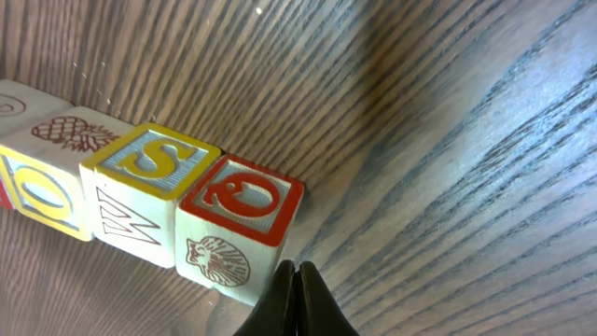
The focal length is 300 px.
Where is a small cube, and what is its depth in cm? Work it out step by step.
Pixel: (237, 209)
Edge pixels: (207, 287), (255, 164)
Size in the image = √((255 − 207)² + (287 − 164)²) = 132 px
True size ≈ 4.0 cm
Depth = focal length × true size / size in the image = 300 × 4.0 / 132 = 9.1 cm
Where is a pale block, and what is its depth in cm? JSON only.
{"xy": [44, 150], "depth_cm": 9.0}
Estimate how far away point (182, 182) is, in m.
0.088
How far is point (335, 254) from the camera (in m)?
0.115
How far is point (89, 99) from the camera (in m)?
0.109
